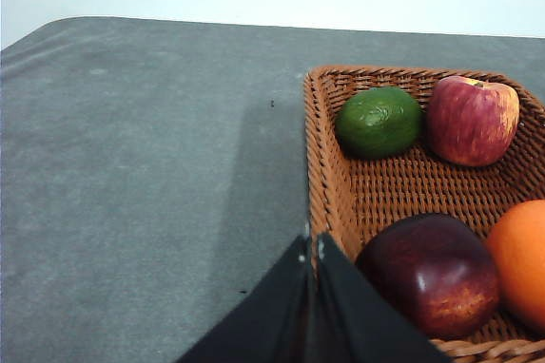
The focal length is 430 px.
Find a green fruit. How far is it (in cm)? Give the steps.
Pixel: (377, 124)
Opposite edges: (336, 132), (421, 113)
Size in pixels = √((421 − 336)² + (132 − 113)²) = 87 px
True size ≈ 7.3 cm
Depth = focal length × true size / size in pixels = 430 × 7.3 / 87 = 36.1 cm
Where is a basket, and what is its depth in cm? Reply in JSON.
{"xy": [358, 196], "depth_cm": 32.3}
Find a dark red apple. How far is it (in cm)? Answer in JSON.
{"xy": [428, 264], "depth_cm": 19.4}
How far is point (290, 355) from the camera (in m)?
0.083
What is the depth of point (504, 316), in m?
0.237
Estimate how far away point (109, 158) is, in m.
0.366
